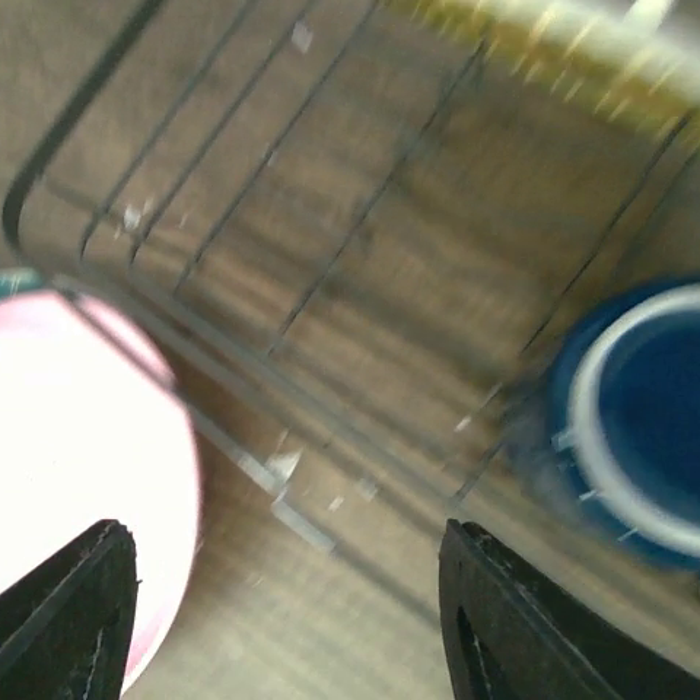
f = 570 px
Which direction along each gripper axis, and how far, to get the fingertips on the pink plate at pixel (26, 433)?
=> left 13.4 cm / down 9.1 cm / forward 17.3 cm
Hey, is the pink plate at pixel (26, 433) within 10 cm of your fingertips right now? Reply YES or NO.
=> NO
